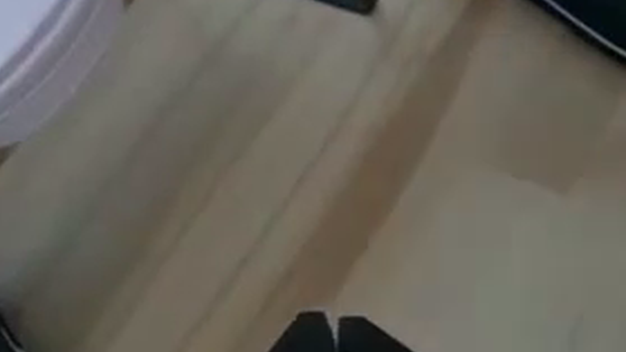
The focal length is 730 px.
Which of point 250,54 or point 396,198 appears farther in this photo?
point 250,54

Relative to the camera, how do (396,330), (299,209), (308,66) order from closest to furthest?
(396,330), (299,209), (308,66)

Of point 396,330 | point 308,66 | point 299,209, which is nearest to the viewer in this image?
point 396,330

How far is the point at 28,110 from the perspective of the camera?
219mm

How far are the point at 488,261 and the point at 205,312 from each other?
0.134m

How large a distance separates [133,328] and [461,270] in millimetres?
161

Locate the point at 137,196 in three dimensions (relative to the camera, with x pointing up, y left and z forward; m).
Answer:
(-0.011, 0.096, 0.392)

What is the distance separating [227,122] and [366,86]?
3.07 inches

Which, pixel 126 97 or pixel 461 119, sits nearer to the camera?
pixel 461 119

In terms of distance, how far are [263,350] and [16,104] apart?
6.58 inches

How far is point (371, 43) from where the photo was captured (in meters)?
0.404

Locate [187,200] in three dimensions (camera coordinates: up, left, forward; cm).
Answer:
(-1.3, 6.7, 38.2)

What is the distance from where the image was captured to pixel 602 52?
36.4 centimetres

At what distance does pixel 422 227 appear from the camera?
34.0 cm

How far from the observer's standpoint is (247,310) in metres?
0.341

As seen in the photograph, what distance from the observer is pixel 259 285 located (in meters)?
0.347

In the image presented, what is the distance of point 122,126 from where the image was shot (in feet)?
1.382

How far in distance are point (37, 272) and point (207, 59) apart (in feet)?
0.512

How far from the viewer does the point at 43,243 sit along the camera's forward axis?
0.394 m

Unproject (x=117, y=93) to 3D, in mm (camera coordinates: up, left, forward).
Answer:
(50, 118, 436)

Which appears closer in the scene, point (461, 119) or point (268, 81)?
point (461, 119)

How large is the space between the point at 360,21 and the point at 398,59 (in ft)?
0.121

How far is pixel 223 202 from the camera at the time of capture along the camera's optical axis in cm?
37.6
